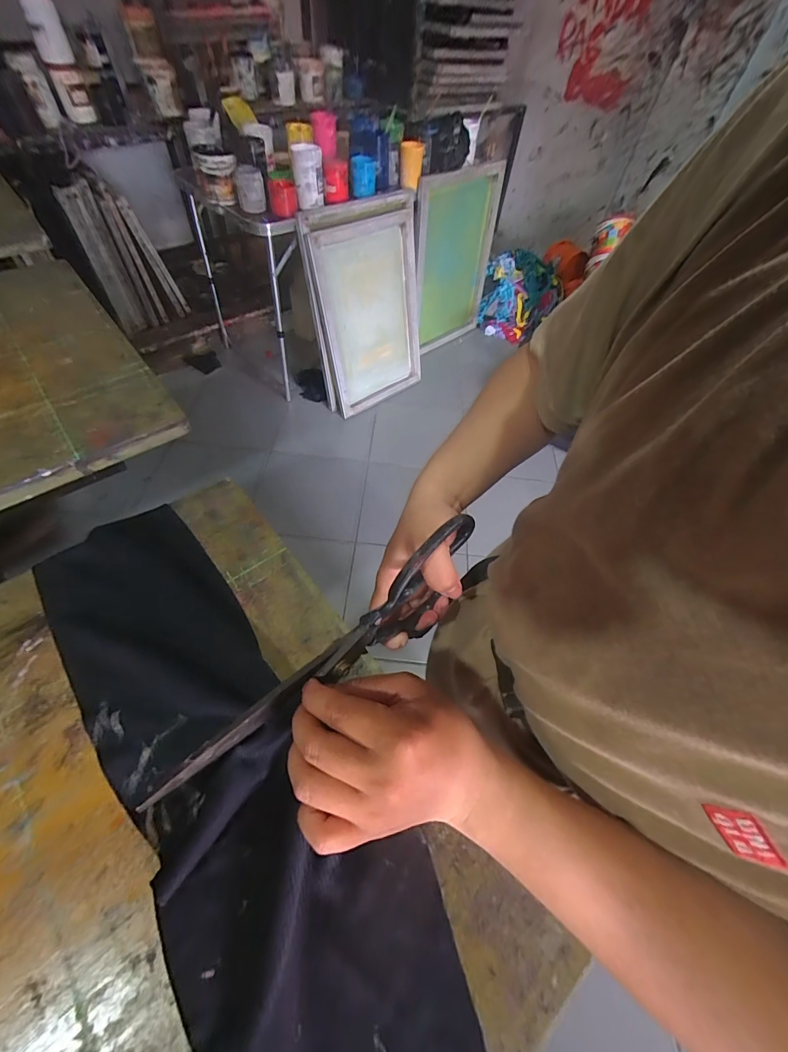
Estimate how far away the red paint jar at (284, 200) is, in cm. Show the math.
Edge pixels: (280, 178), (285, 219)
Actual size ≈ 13.6 cm
Apparent size = √((285 − 280)² + (219 − 178)²) = 41 px
Focal length ≈ 390 px
Depth = focal length × actual size / apparent size = 390 × 13.6 / 41 = 129.4 cm
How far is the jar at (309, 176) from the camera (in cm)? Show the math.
Edge pixels: (304, 142), (312, 209)
Actual size ≈ 22.2 cm
Apparent size = √((312 − 304)² + (209 − 142)²) = 67 px
Depth = focal length × actual size / apparent size = 390 × 22.2 / 67 = 129.2 cm
